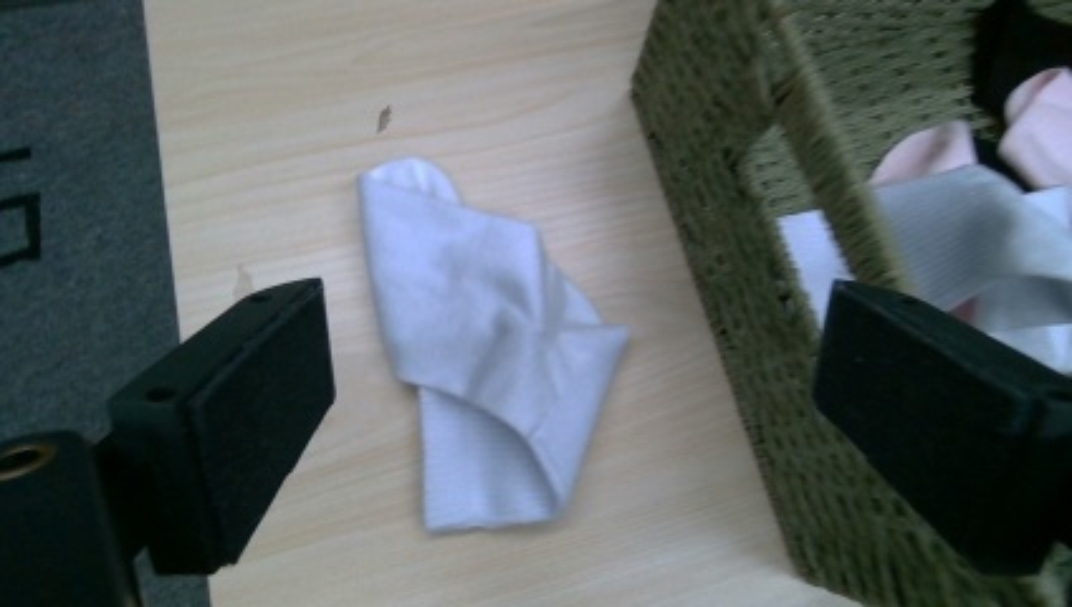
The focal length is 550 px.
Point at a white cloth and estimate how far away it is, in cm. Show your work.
Location: (504, 347)
Edges: (476, 213), (546, 518)
Size in pixels = sqrt((546 - 476)^2 + (518 - 213)^2) = 313 px
Real size ≈ 13.6 cm
Depth = focal length * real size / size in pixels = 550 * 13.6 / 313 = 23.9 cm
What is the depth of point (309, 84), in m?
0.286
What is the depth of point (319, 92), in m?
0.285
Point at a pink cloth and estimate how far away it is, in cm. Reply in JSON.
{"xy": [1037, 142], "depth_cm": 28.0}
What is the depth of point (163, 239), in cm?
88.9
